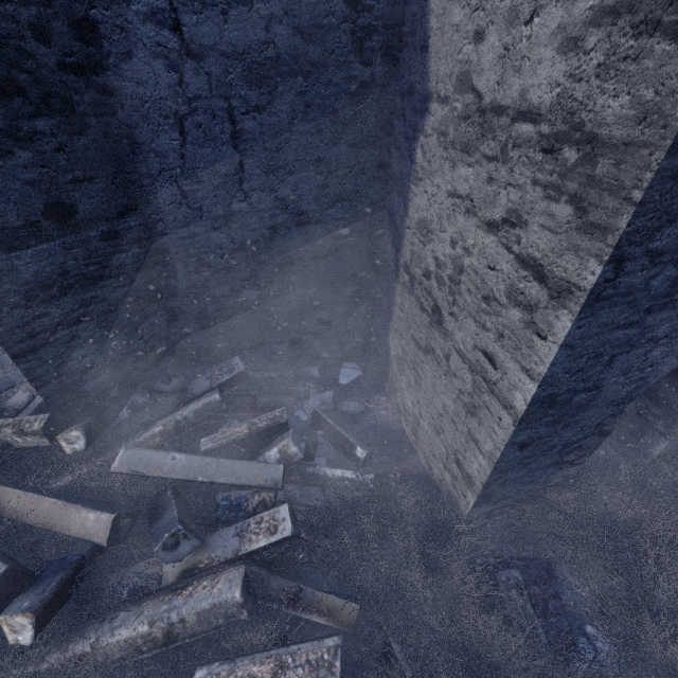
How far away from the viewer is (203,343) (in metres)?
4.14

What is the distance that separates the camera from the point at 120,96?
8.57 feet

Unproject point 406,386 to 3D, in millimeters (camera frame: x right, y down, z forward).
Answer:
(771, 540, 3887)

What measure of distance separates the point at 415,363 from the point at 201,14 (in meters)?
3.37

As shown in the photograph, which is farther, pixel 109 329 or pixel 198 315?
pixel 198 315

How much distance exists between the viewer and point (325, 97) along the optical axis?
117 inches

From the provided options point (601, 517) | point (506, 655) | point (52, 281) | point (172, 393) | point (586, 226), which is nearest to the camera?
point (586, 226)

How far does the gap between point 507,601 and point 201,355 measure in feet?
12.6

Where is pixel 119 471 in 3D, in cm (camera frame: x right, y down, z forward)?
(-195, 118, 301)

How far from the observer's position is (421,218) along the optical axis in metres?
3.02

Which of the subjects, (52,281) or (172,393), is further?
(172,393)

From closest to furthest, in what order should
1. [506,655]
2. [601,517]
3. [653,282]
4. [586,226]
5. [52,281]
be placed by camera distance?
[586,226]
[653,282]
[506,655]
[52,281]
[601,517]

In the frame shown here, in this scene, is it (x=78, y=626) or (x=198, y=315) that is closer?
(x=78, y=626)

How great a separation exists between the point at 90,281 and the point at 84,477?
70.7 inches

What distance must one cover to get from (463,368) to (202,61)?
10.3 ft

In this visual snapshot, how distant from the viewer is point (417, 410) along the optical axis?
145 inches

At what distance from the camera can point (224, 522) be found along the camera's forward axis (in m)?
2.82

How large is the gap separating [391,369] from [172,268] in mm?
2727

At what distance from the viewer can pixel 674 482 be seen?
3.42 meters

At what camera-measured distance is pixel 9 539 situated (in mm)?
2777

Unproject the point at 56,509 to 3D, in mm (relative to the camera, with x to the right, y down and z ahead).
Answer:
(-2246, 1353, 2697)

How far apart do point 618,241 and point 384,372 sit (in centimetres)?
322

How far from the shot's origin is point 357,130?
320 cm
